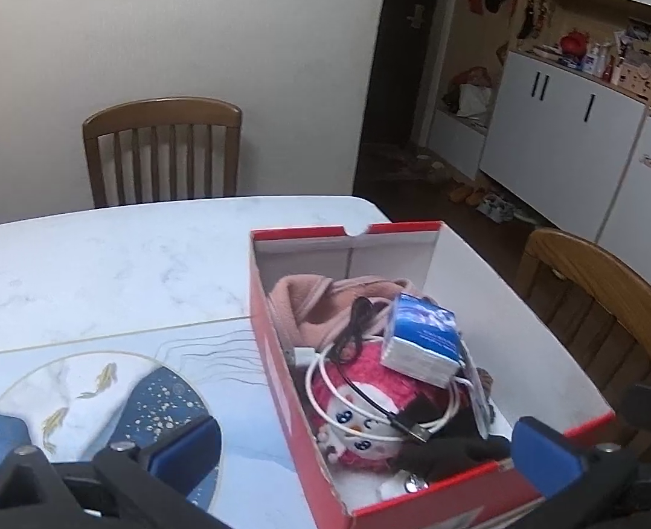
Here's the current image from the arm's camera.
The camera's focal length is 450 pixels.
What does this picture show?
It shows an open red and white box of assorted items on a light table, with wooden chairs and white cabinets around it.
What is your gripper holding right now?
Nothing that I can see.
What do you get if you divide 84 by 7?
Dividing 84 by 7 gives 12.
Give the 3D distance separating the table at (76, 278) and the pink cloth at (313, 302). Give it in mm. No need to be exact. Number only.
341
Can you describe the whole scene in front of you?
An open box with a red rim sits on a white marble-look table, filled with a pink plush toy, cables, a pinkish cloth and a blue and white pack. Wooden chairs stand by the table, and part of a round blue and white design with golden fish shows on the left. Behind are a pale wall, a dark doorway, white cabinets with dark handles and some shoes on the floor.
